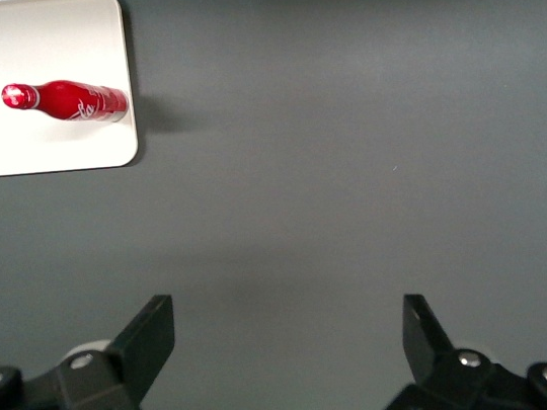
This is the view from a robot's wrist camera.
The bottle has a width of 0.048 m.
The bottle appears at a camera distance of 0.472 m.
